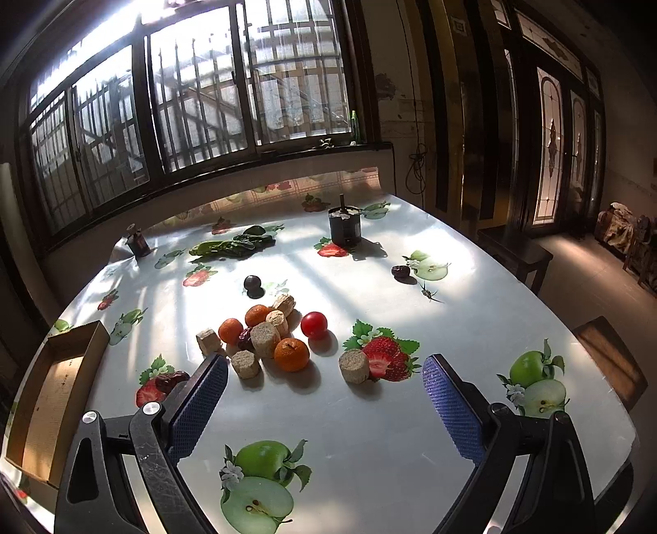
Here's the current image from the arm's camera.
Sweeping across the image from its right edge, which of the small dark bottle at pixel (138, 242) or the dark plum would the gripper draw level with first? the dark plum
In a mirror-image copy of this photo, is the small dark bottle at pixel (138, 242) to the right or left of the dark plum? right
